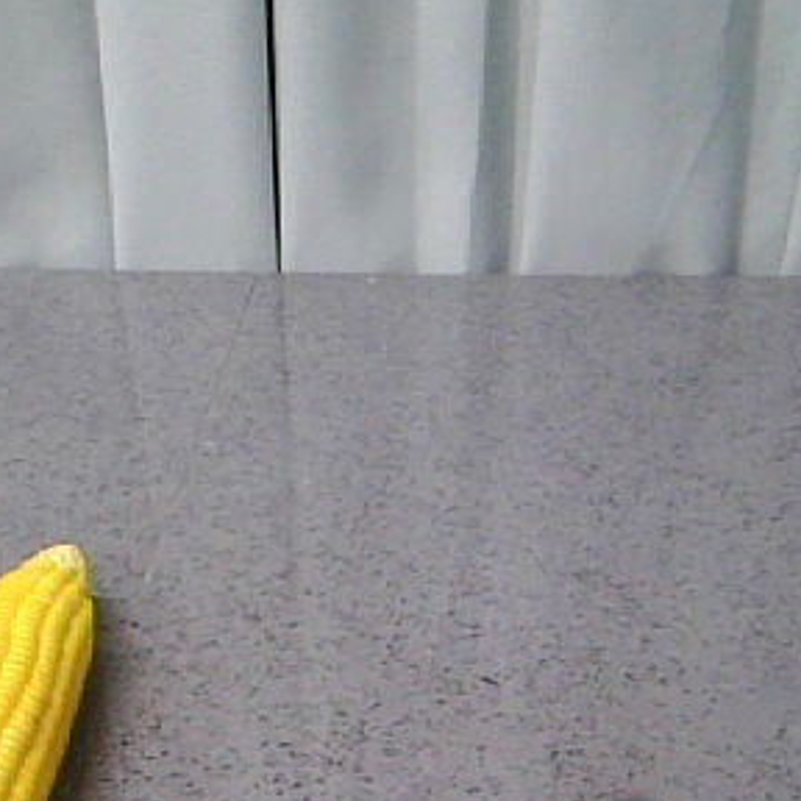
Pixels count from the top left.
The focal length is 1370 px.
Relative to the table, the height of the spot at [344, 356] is 0.0 in.
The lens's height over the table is 10.7 in.
